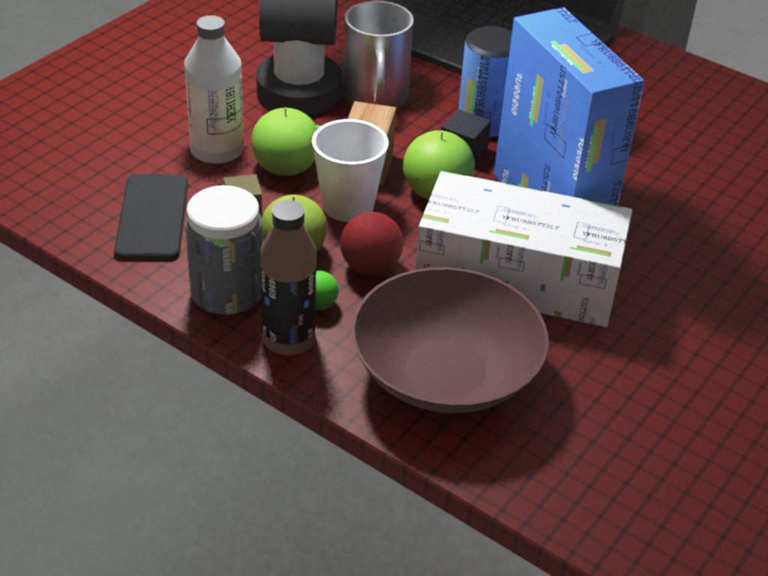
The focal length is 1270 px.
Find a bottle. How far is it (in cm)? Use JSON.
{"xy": [214, 94], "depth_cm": 142.7}
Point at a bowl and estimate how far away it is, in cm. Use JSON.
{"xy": [449, 339], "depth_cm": 128.2}
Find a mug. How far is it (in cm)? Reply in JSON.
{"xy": [377, 55], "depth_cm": 151.2}
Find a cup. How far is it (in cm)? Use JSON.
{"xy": [349, 179], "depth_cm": 137.0}
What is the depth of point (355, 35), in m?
1.526
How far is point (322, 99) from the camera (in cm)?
155.7
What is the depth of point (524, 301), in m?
1.259
